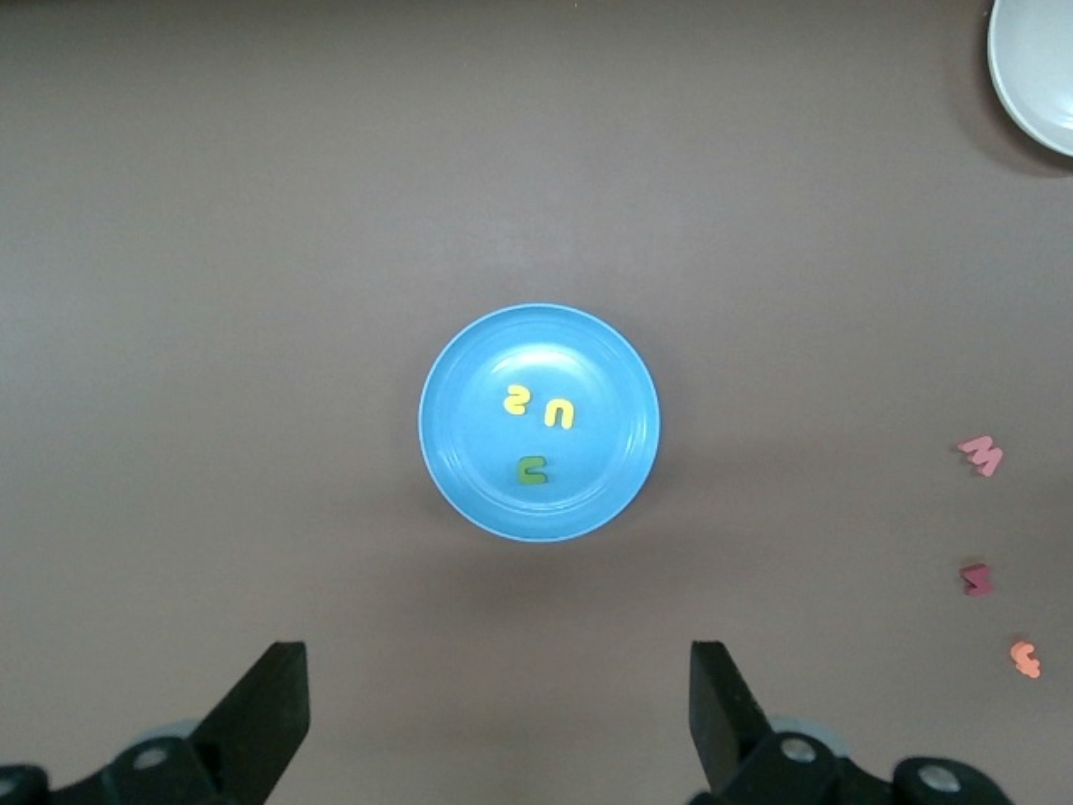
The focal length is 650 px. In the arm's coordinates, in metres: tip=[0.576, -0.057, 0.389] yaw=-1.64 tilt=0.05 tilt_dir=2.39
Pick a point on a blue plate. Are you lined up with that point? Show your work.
Blue plate: at (539, 418)
Going straight down, the gripper lands at: (545, 424)
Error right in the picture: about -0.004 m
Error up in the picture: about 0.005 m
Picture right, in the arm's axes = (cos(yaw), sin(yaw)) = (cos(-1.64), sin(-1.64)) = (-0.069, -0.998)
Picture up, in the arm's axes = (-sin(yaw), cos(yaw)) = (0.998, -0.069)
Move = error right * picture right + error up * picture up = -0.004 * (-0.069, -0.998) + 0.005 * (0.998, -0.069) = (0.005, 0.004) m
Goal = tip + move = (0.576, -0.057) + (0.005, 0.004) = (0.581, -0.053) m
Distance to move = sqrt(0.005^2 + 0.004^2) = 0.006 m
Lined up (within 0.02 m)? 0.006 < 0.02, so yes
